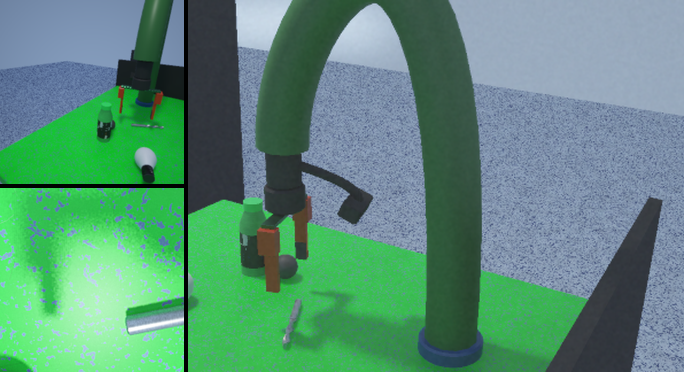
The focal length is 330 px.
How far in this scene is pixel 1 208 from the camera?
0.16m

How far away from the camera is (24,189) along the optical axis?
158 millimetres

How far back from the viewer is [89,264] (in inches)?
6.59

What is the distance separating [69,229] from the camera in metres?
0.16
